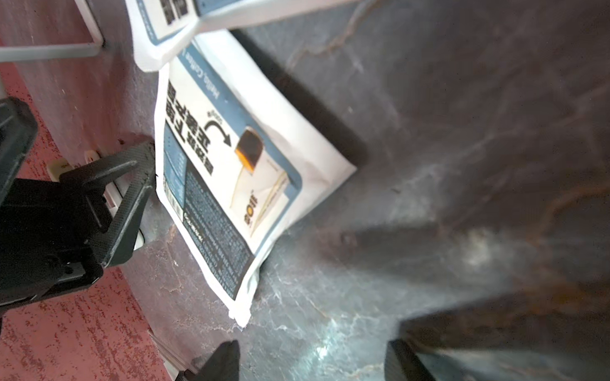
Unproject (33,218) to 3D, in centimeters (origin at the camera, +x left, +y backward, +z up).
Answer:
(16.4, -17.1, -1.6)

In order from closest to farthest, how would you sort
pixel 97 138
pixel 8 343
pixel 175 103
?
pixel 175 103 → pixel 97 138 → pixel 8 343

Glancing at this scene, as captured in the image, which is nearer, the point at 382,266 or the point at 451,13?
the point at 451,13

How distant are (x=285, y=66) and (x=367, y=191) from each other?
4.4 cm

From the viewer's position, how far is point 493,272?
66mm

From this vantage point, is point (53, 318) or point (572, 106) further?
point (53, 318)

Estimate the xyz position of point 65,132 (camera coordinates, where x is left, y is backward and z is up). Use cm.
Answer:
(31.3, -37.0, 7.0)

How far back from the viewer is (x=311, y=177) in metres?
0.08

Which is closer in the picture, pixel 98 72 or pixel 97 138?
pixel 98 72

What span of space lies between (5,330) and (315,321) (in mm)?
595

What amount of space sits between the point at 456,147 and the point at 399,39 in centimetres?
2.6

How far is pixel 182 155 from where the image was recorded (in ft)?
0.42

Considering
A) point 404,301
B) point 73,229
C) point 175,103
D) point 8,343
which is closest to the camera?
point 404,301

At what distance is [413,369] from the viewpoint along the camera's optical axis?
3.05 inches

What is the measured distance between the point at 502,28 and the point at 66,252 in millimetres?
235

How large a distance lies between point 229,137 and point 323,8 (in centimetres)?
5.0

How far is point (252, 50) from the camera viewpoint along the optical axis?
0.312ft

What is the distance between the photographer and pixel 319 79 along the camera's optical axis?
0.08m

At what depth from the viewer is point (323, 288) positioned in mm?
113

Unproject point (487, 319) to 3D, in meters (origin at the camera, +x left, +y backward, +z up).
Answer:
(-0.047, -0.071, -0.031)

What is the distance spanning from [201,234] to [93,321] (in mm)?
542

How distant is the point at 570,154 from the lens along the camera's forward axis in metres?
0.05

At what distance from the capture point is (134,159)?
0.586 ft
